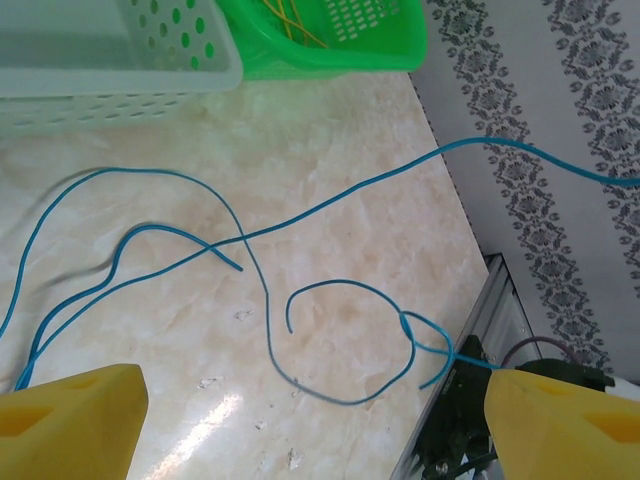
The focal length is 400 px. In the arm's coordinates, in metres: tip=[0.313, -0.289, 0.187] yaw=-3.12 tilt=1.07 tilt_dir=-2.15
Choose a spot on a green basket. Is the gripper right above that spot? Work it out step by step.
Green basket: pixel (370, 35)
Where the gripper would land: (82, 385)
Gap right in the picture ≈ 0.183 m
Gap up in the picture ≈ 0.341 m
Picture right, in the arm's axes = (cos(yaw), sin(yaw)) = (cos(-3.12), sin(-3.12)) = (-1.000, -0.022)
Picture up, in the arm's axes = (-sin(yaw), cos(yaw)) = (0.022, -1.000)
Move = gap right × picture right + gap up × picture up = 0.183 × (-1.000, -0.022) + 0.341 × (0.022, -1.000) = (-0.175, -0.345) m
Target = tip + move = (0.313, -0.289) + (-0.175, -0.345) = (0.138, -0.634) m
Length of the move = √((-0.175)² + (-0.345)²) = 0.387 m
Lined up (within 0.02 m)? 0.387 ≥ 0.02, so no
